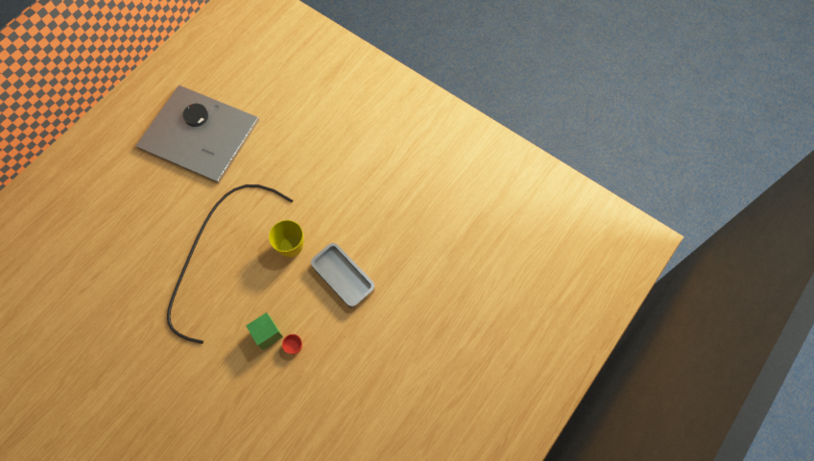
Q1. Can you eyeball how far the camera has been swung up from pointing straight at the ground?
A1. ~22 deg

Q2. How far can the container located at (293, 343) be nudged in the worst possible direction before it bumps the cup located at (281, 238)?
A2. ~0.150 m

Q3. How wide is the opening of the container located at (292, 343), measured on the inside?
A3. ~0.034 m

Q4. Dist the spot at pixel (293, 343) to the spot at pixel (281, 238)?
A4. ~0.209 m

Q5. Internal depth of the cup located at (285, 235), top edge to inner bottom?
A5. ~0.056 m

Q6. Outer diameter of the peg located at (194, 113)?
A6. ~0.051 m

